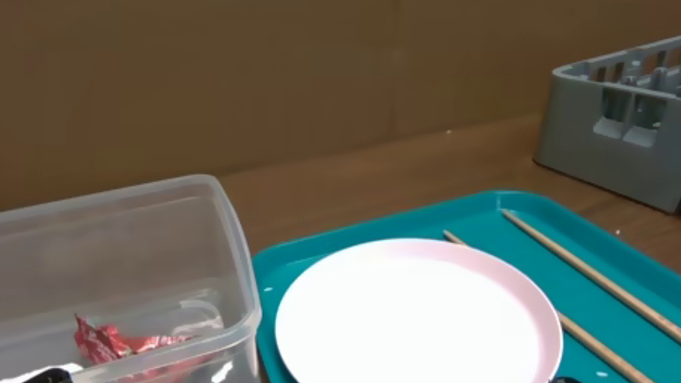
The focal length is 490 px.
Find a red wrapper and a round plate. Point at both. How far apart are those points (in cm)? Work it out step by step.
Red wrapper: pixel (103, 343), depth ≈ 34.4 cm
Round plate: pixel (420, 328), depth ≈ 34.1 cm
Difference in the image plane ≈ 22.6 cm
Depth difference = 34.4 − 34.1 = 0.3 cm
Distance = √(difference in the image plane² + depth difference²) = √(22.6² + 0.3²) = 22.6 cm
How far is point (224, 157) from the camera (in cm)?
60.6
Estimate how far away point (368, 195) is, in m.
0.53
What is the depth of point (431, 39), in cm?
61.8
